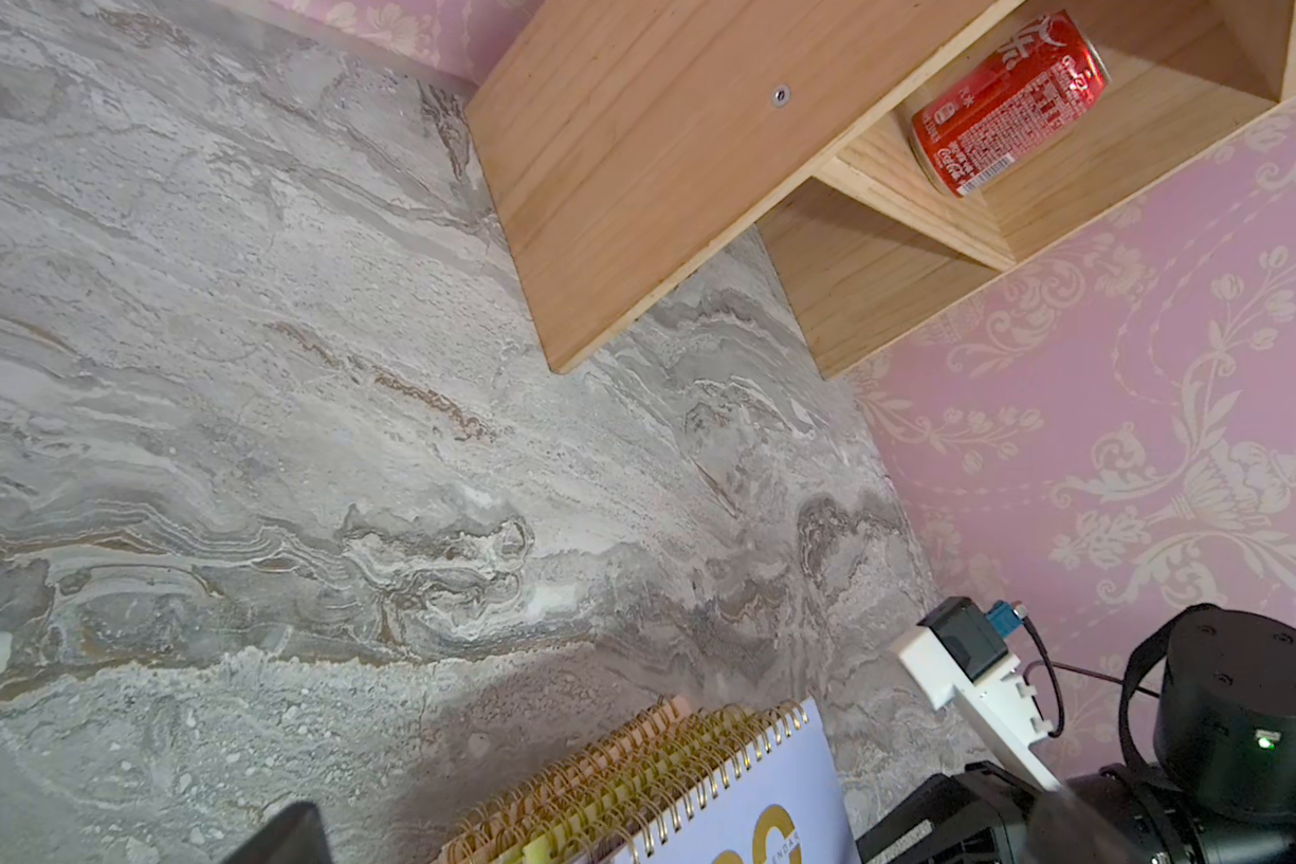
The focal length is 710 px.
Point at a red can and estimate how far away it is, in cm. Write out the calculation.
Location: (1039, 81)
Edges: (977, 67), (1038, 146)
Size in the image = √((1038 - 977)² + (146 - 67)²) = 100 px
Actual size ≈ 6.3 cm
Depth = focal length × actual size / size in the image = 710 × 6.3 / 100 = 44.7 cm
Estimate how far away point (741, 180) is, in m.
0.367
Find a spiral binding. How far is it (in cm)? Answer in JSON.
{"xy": [714, 777], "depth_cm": 29.1}
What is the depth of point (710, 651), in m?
0.460
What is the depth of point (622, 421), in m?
0.493
